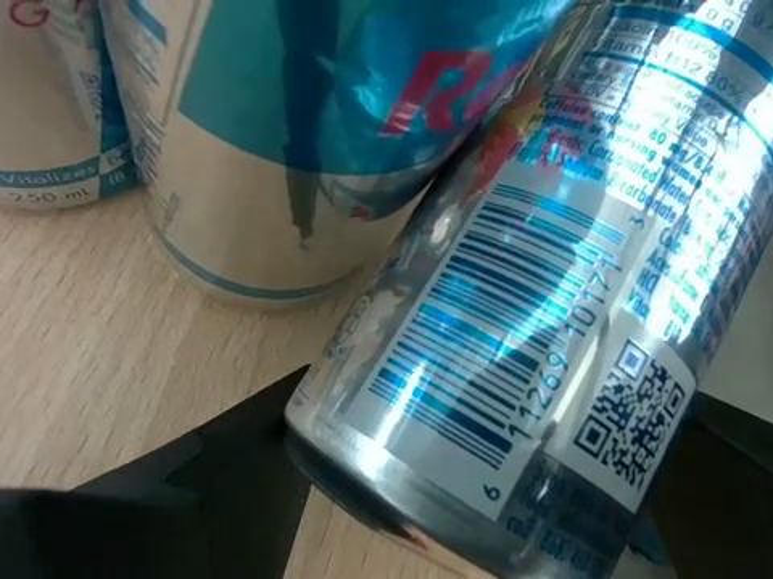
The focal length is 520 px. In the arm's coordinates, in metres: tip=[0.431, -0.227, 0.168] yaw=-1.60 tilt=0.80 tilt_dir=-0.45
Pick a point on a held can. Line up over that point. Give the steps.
Held can: pixel (541, 306)
Going straight down, the gripper lands at: (464, 385)
Offset right in the image ≈ -0.011 m (measured in the arm's xy plane; from this camera angle, the point appears right of the landing spot)
Offset up in the image ≈ 0.002 m
Image right, in the arm's axes = (cos(yaw), sin(yaw)) = (cos(-1.60), sin(-1.60)) = (-0.029, -1.000)
Image up, in the arm's axes = (-sin(yaw), cos(yaw)) = (1.000, -0.029)
Move = offset right · image right + offset up · image up = -0.011 · (-0.029, -1.000) + 0.002 · (1.000, -0.029) = (0.002, 0.011) m
Goal = tip + move = (0.431, -0.227) + (0.002, 0.011) = (0.433, -0.216) m
Distance to move = √(0.002² + 0.011²) = 0.011 m
Lined up before the move (within 0.02 m)? 0.011 < 0.02, so yes
